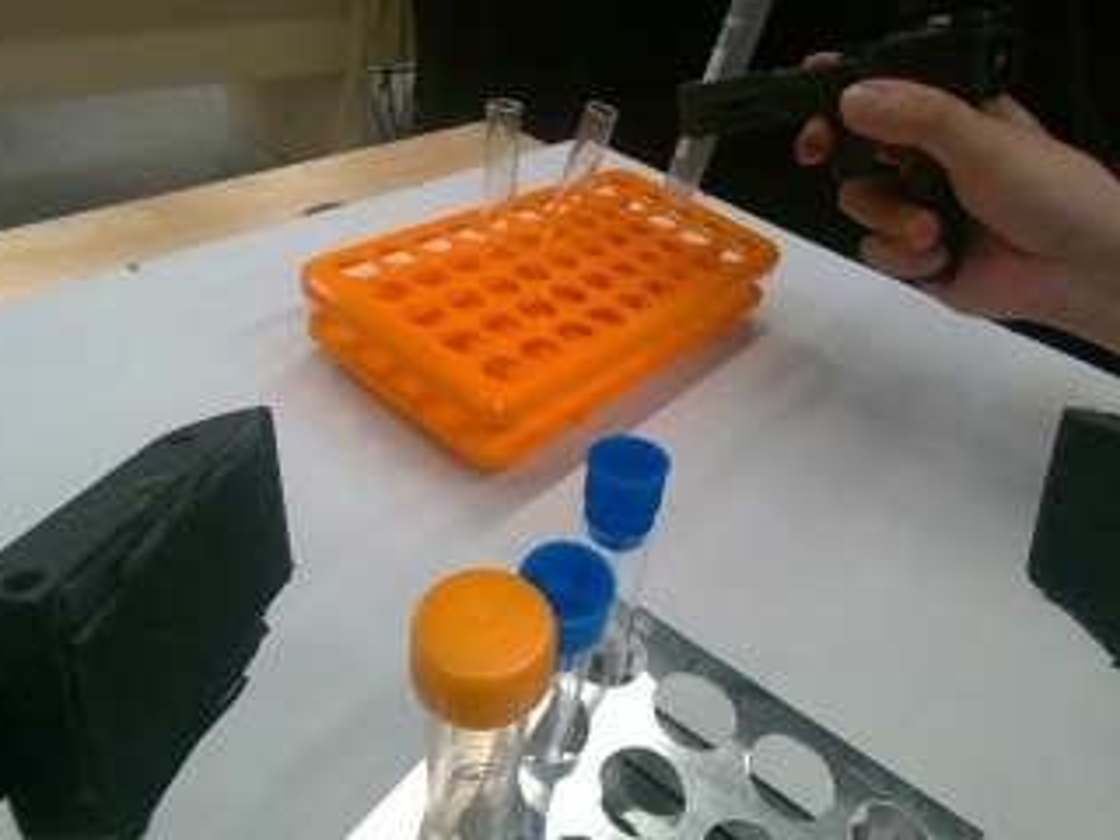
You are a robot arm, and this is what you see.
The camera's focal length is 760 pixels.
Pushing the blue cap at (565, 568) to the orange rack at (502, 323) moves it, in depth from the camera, farther
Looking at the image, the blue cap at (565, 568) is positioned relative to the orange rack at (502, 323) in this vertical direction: down.
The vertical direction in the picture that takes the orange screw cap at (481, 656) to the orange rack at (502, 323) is up.
